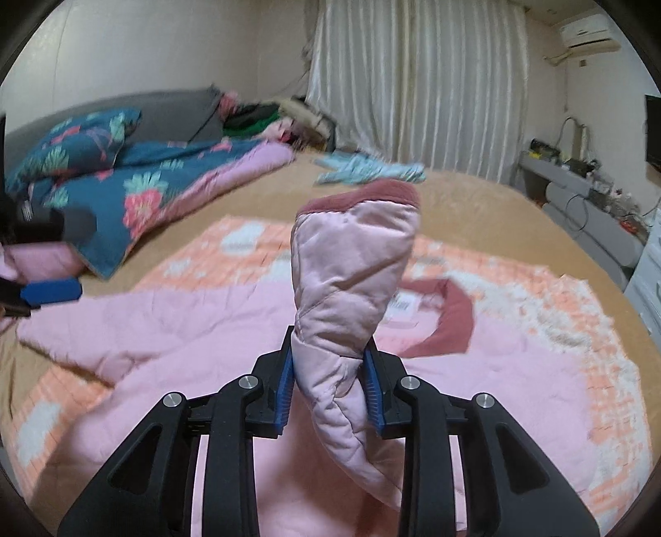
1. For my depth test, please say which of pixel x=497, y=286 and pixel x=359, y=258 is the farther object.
Pixel x=497, y=286
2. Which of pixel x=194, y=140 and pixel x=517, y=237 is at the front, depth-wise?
Pixel x=517, y=237
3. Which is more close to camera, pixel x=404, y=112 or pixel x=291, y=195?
Pixel x=291, y=195
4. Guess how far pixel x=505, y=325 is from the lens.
29.0 cm
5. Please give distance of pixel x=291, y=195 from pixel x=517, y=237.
72.9 cm
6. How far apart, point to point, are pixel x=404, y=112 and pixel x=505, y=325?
237.1 cm
